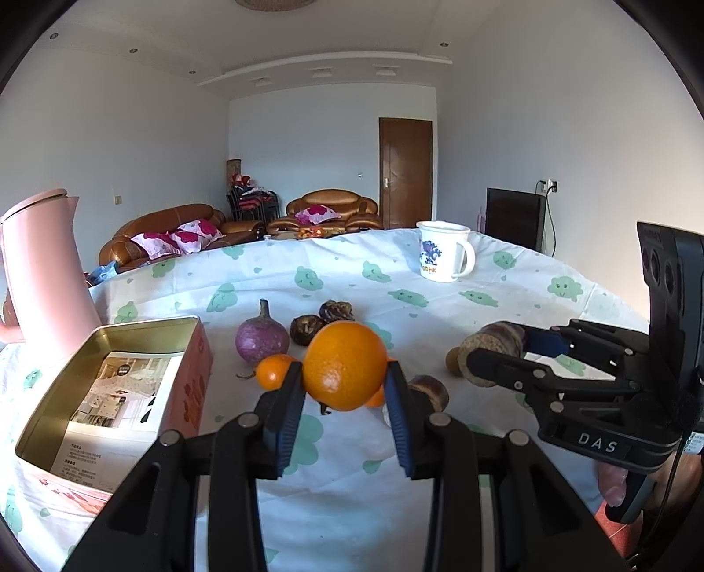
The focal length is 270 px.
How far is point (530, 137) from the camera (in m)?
1.339
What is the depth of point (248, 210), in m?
3.748
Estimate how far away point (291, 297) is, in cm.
38.3
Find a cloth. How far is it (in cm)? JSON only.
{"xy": [346, 509], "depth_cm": 12.0}
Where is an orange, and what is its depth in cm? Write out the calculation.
Location: (346, 356)
Endpoints: (326, 405), (364, 325)
Apparent size = sqrt((364 - 326)**2 + (405 - 325)**2) = 89 px
Actual size ~ 3.6 cm
Distance from the camera = focal length * actual size / apparent size = 270 * 3.6 / 89 = 10.9 cm
